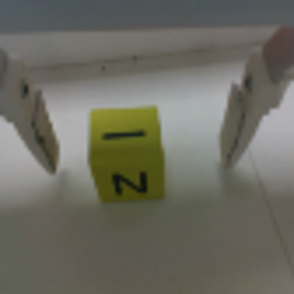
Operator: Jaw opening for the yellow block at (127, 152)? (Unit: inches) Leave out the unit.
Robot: 1.1
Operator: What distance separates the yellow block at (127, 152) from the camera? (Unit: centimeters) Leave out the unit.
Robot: 14.9
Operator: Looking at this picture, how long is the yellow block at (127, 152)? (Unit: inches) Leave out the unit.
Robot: 1.6
